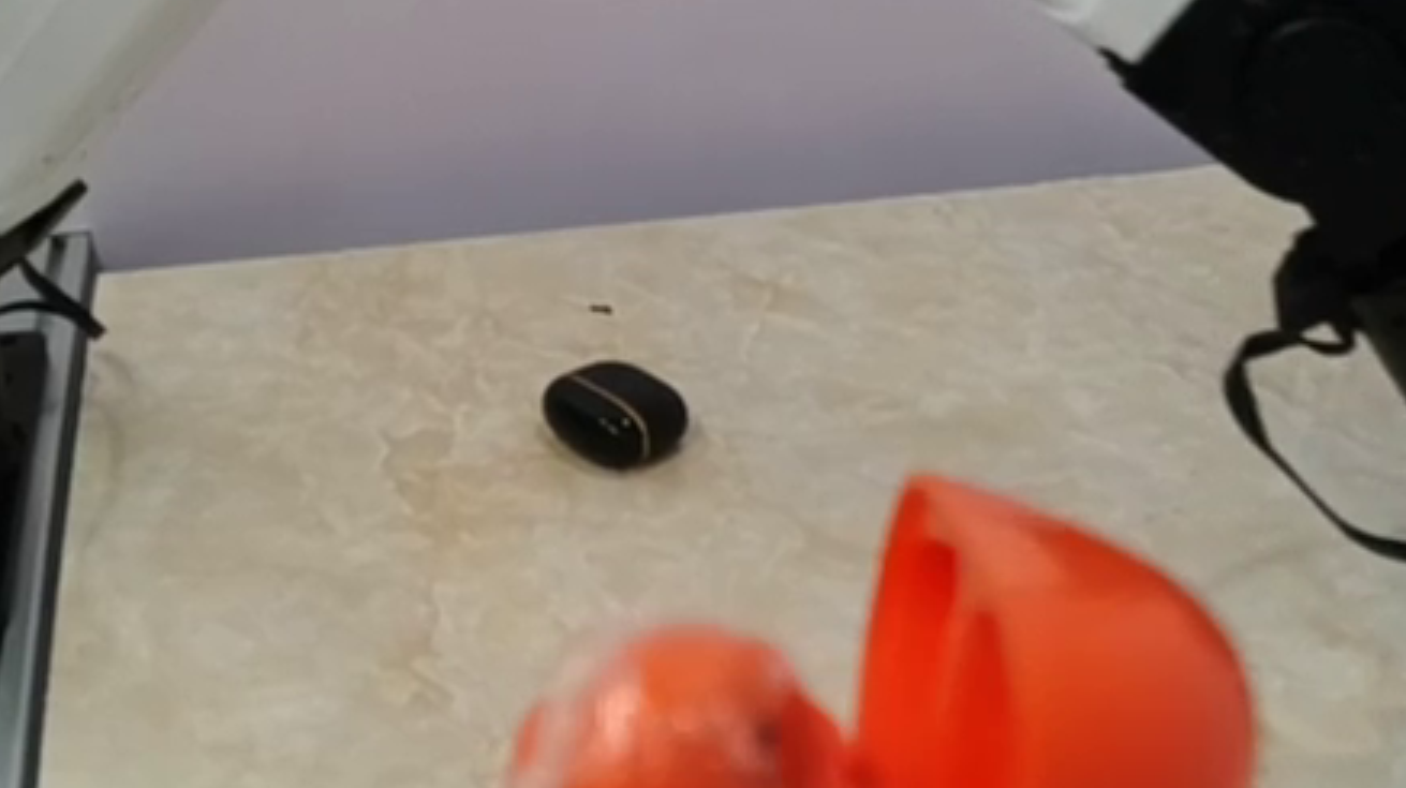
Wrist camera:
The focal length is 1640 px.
* **width of the closed black charging case in scene:** 5 cm.
* **viewer distance to the closed black charging case:** 61 cm.
